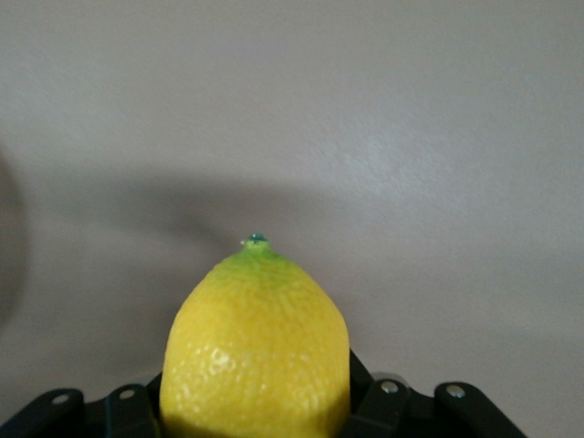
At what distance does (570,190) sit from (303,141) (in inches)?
6.63

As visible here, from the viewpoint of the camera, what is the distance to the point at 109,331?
231 millimetres

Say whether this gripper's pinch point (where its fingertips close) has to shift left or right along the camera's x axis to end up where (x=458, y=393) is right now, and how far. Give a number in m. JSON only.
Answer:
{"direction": "right", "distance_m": 0.060}

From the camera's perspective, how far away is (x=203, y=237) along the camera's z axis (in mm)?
224

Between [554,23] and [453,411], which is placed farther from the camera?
[554,23]

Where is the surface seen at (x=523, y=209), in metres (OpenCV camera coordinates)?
(0.143, -0.007, 0.218)

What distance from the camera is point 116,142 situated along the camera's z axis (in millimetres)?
219

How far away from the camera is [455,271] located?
0.732ft

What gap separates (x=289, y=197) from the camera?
22.0cm

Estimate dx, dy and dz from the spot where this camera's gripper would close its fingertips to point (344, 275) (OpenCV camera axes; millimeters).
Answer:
(43, -25, 61)

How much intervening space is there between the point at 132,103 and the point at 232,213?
0.091 metres

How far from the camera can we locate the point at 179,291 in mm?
227

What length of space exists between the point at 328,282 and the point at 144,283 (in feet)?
0.388

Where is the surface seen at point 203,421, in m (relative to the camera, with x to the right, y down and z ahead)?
(-0.023, 0.052, 0.091)

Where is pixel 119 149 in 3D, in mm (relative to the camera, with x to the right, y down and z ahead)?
(-109, -44, 219)

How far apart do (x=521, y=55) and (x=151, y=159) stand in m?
0.234

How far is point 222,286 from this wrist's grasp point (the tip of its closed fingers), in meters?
0.068

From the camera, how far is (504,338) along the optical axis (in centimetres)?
22.7

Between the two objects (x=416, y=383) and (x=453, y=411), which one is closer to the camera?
(x=453, y=411)

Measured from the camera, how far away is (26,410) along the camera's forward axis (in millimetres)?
101

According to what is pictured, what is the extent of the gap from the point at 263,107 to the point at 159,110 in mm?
64

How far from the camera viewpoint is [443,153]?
0.216 m

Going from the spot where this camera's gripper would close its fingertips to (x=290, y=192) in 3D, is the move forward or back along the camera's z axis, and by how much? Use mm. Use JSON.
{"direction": "forward", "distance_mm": 56}

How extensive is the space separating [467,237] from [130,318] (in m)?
0.223
